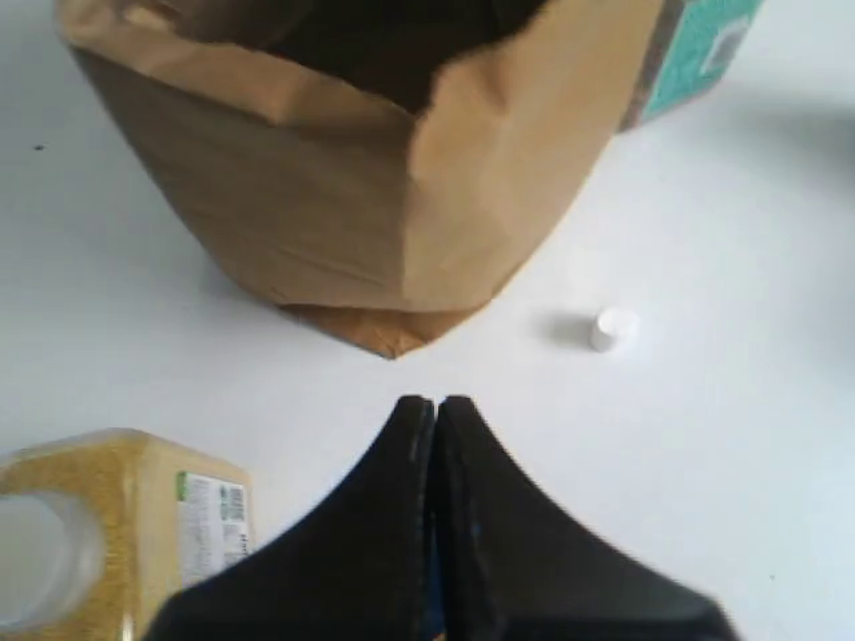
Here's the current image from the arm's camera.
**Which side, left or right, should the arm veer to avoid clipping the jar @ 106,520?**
Right.

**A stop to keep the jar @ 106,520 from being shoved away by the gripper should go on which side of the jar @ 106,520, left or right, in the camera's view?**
Left.

